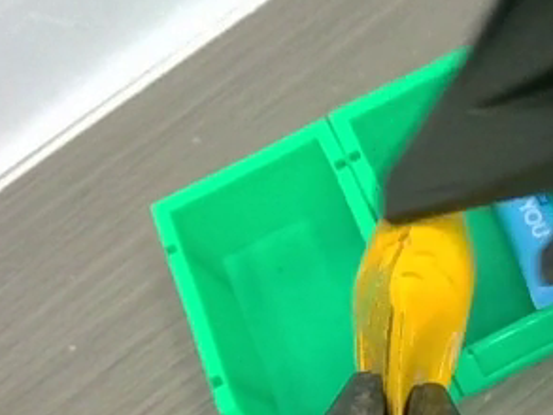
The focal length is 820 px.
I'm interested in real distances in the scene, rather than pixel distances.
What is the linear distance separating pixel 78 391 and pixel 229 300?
127 mm

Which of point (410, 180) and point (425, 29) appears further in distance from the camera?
point (425, 29)

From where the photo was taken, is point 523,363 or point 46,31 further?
point 46,31

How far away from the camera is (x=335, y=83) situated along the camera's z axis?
0.606 m

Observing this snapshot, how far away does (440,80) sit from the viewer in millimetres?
487

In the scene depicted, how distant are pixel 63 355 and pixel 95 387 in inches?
1.45

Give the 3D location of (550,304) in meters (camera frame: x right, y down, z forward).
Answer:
(0.152, 0.053, 0.434)

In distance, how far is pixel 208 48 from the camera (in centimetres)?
66.0

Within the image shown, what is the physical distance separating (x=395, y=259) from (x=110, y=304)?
0.446 meters

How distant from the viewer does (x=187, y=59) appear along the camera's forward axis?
2.173 ft

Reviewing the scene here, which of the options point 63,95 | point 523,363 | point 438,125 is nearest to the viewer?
point 438,125

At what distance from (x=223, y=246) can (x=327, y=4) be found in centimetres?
21.2

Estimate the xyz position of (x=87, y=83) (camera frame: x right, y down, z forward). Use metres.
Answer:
(-0.141, -0.093, 0.668)

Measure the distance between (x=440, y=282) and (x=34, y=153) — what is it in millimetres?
560

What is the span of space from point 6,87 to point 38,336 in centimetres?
18.4

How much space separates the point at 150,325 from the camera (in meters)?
0.571

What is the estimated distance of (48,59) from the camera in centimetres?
63.9

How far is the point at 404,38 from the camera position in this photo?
0.601 metres

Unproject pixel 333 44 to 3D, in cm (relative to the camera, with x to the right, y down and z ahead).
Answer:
(4.4, -12.0, 62.1)

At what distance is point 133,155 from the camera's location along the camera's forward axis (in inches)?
25.20

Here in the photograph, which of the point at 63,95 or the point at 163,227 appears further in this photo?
the point at 63,95

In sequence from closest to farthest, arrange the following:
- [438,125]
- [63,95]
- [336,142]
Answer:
1. [438,125]
2. [336,142]
3. [63,95]

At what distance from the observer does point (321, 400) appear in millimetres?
502
